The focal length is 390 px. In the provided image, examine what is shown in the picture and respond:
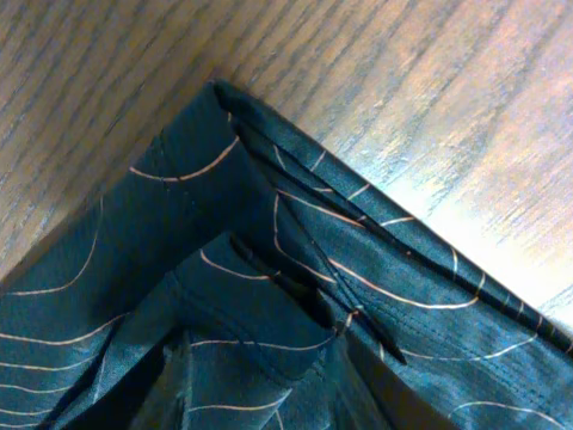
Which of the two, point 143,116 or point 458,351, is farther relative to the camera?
point 458,351

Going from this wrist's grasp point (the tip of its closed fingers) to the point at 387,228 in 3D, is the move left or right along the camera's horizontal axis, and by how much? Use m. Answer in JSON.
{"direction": "right", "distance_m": 0.035}

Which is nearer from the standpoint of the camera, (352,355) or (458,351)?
(352,355)

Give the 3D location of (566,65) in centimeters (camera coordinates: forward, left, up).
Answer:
(10.3, -7.1, 3.8)

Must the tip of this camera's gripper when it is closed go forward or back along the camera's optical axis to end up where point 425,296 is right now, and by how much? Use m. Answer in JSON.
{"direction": "forward", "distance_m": 0.021}

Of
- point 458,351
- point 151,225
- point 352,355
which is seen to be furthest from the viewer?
point 458,351

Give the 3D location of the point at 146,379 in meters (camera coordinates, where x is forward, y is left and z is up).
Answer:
(0.066, 0.025, -0.029)

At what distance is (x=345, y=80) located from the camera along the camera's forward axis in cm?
9.8

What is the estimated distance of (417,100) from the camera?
4.00 inches

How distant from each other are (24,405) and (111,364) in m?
0.039

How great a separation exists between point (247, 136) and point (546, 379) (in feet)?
0.409

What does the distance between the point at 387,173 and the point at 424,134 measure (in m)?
0.014

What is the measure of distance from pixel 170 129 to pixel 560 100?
10.1 centimetres

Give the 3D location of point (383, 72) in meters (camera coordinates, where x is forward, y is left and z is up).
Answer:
(0.098, -0.024, 0.035)

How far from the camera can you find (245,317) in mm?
104

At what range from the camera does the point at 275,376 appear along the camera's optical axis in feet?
0.354

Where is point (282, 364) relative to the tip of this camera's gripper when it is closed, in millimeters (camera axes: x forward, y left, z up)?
(13, -7, -7)

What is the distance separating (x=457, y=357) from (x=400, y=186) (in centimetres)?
5.8

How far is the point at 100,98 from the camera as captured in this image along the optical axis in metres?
0.091

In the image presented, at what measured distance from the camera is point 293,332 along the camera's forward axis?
4.17 inches

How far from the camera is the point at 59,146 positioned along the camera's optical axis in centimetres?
9.4

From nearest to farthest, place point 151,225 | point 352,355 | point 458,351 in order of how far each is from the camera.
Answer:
1. point 352,355
2. point 151,225
3. point 458,351

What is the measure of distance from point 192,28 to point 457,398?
136 mm

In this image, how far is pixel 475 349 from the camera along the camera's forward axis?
0.124 meters

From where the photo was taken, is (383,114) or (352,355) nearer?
(352,355)

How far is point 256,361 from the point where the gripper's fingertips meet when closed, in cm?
1.3

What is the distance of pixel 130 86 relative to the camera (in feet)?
0.300
